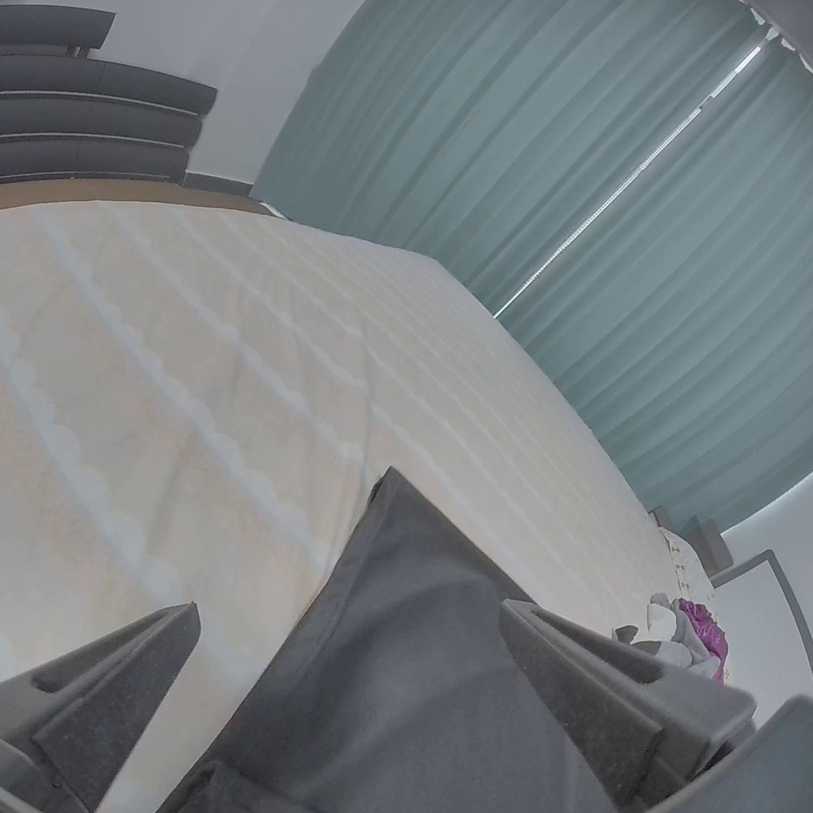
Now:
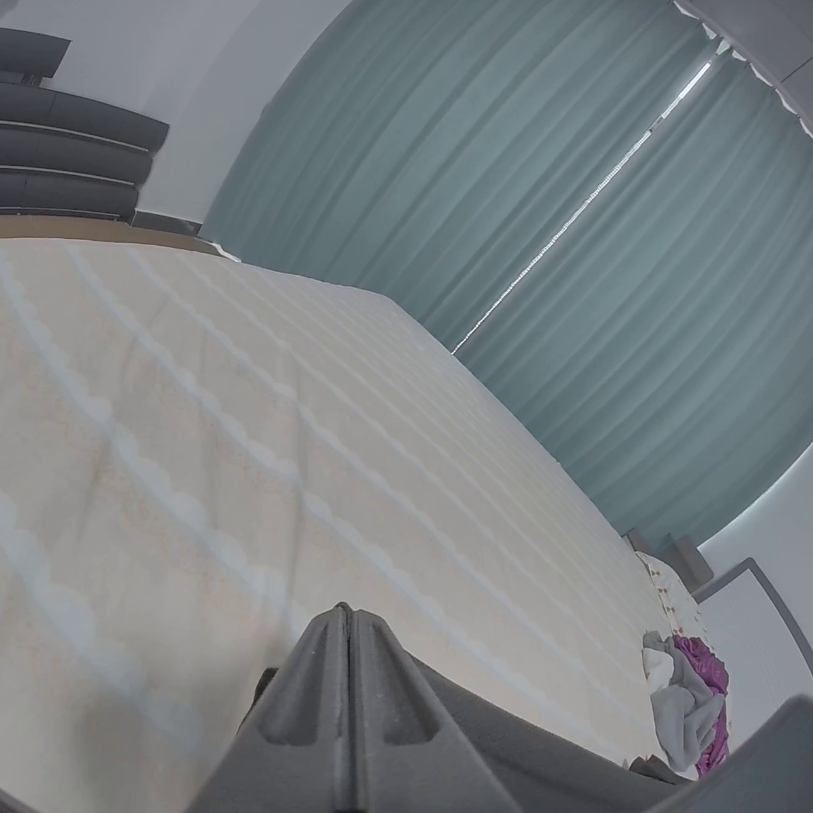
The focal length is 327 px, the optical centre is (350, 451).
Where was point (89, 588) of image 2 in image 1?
[239, 440]
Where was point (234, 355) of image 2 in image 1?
[314, 303]
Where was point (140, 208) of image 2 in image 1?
[190, 169]
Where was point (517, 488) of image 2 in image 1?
[545, 438]
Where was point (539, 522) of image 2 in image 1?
[562, 469]
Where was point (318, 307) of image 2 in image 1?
[374, 267]
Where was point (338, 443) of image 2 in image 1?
[395, 375]
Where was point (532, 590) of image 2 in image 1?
[548, 515]
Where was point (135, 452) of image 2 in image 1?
[258, 363]
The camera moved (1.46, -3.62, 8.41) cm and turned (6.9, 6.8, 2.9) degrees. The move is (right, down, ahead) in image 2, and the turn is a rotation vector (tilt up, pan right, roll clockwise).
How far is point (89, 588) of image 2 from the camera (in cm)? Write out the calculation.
In image 1: (239, 440)
Lens distortion: too large to triangulate
Depth ≈ 10.8 cm
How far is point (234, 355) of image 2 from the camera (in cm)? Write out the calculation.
In image 1: (314, 303)
Lens distortion: too large to triangulate
Depth ≈ 28.7 cm
